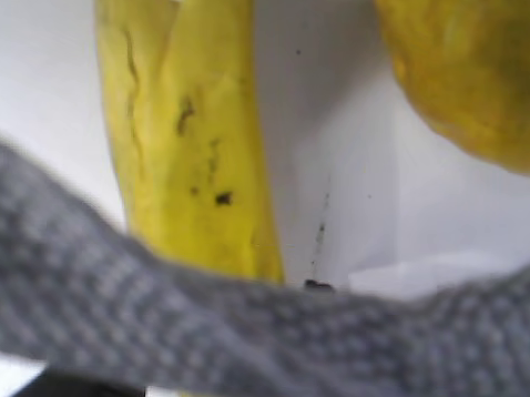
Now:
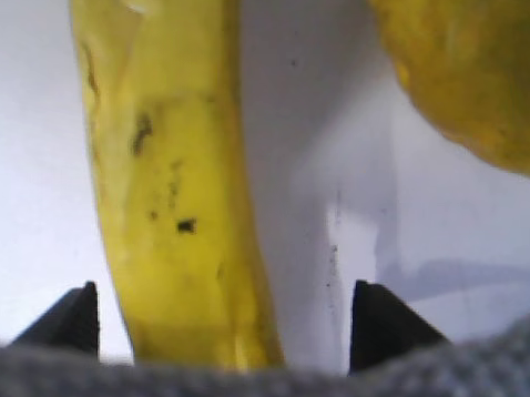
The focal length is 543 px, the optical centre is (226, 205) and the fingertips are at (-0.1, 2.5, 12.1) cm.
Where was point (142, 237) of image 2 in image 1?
[184, 212]
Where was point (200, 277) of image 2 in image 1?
[234, 245]
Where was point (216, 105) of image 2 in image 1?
[246, 88]
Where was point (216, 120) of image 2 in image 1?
[247, 102]
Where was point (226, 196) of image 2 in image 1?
[257, 173]
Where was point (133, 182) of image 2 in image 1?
[176, 160]
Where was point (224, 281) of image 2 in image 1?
[256, 247]
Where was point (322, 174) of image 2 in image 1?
[321, 159]
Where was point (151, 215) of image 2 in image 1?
[192, 191]
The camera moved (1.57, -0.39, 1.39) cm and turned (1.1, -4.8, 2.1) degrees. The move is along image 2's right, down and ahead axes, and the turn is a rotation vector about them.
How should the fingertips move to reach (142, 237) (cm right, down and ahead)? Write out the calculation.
Same point in image 1: (184, 212)
Lens distortion: small
Without the rotation = (184, 212) rotated by (-1.1, 4.8, -2.1) degrees = (230, 223)
Disparity in x = 230 - 142 = 88 px
Pixels from centre = 230 - 226 = 4 px
Depth = (focal length * move right - pixels from centre * move ahead) / disparity = (543 * 1.57 - 4 * 1.39) / 88 = (852.51 - 5.56) / 88 = 846.95 / 88 = 9.6 cm
Right of the camera = (x - centre x) * depth / focal length = (142 - 226) * 9.6 / 543 = -1.5 cm
Down from the camera = (y - centre y) * depth / focal length = (237 - 205) * 9.6 / 543 = 0.6 cm
From the fingertips = (right, down, depth) - fingertips = (-1.5, 0.6, 9.6) - (-0.1, 2.5, 12.1) = (-1.4, -1.9, -2.5) cm
Would closing now pinch that exact spot? no
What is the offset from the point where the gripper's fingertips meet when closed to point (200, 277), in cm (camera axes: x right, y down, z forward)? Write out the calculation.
Same point in image 1: (234, 245)
Lens distortion: small
Without the rotation = (234, 245) rotated by (-1.1, 4.8, -2.1) degrees = (281, 255)
Disparity in x = 281 - 200 = 81 px
Pixels from centre = 281 - 226 = 55 px
Depth = (focal length * move right - pixels from centre * move ahead) / disparity = (543 * 1.57 - 55 * 1.39) / 81 = (852.51 - 76.45) / 81 = 776.06 / 81 = 9.6 cm
Right of the camera = (x - centre x) * depth / focal length = (200 - 226) * 9.6 / 543 = -0.5 cm
Down from the camera = (y - centre y) * depth / focal length = (277 - 205) * 9.6 / 543 = 1.3 cm
From the fingertips = (right, down, depth) - fingertips = (-0.5, 1.3, 9.6) - (-0.1, 2.5, 12.1) = (-0.4, -1.2, -2.5) cm
Would closing now pinch that exact spot? no
